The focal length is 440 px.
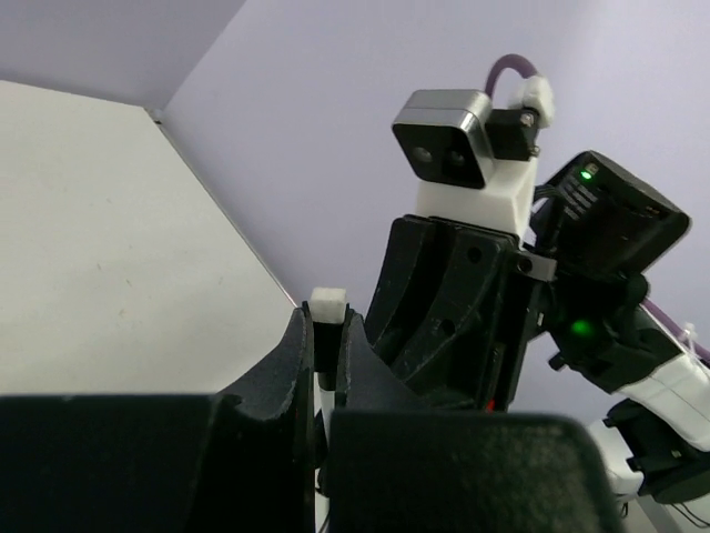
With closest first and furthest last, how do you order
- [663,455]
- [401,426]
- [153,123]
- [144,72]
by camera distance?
[401,426], [663,455], [144,72], [153,123]

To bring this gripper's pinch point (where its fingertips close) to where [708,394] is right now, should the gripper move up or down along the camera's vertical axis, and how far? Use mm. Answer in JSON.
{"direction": "down", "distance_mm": 82}

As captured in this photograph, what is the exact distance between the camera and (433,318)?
188mm

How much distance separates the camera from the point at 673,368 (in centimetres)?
31.8

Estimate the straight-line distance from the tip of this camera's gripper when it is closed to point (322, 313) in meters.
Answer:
0.013

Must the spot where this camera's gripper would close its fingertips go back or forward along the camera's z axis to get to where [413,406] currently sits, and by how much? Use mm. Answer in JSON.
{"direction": "back", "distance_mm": 73}

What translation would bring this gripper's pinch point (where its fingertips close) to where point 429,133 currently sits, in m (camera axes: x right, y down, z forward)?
(0.040, -0.078, 0.043)

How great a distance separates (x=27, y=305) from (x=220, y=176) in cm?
47.9

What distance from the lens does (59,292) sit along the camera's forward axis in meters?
0.444

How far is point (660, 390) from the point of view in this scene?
1.094 ft

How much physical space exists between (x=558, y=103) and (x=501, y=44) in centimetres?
12.1

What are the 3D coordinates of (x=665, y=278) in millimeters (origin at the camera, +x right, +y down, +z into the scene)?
(459, 13, 632)

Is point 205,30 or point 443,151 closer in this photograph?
point 443,151

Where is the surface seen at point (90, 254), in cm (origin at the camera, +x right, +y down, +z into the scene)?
(-30.7, -1.7, 50.2)

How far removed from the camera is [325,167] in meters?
0.763

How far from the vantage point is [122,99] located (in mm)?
746

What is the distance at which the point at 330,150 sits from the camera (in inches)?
29.75

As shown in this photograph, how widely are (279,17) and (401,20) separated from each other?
21.6 centimetres

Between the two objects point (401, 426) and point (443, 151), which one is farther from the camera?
point (443, 151)

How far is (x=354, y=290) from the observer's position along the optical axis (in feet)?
2.593

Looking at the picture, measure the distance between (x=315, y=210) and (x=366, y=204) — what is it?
3.81 inches

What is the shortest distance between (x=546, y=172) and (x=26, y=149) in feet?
2.306

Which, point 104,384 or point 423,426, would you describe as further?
point 104,384

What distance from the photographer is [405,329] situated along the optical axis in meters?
0.201

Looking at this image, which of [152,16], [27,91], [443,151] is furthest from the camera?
[152,16]

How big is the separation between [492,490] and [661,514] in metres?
0.865

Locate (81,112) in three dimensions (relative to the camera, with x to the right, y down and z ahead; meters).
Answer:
(-0.409, -0.236, 0.646)
